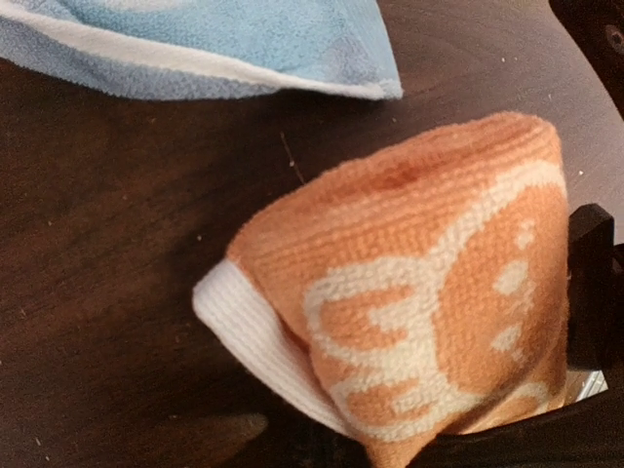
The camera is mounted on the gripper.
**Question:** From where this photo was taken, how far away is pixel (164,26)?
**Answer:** approximately 71 mm

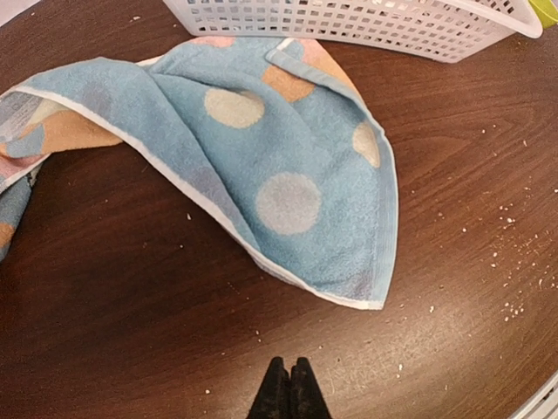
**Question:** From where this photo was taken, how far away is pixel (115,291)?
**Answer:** approximately 187 mm

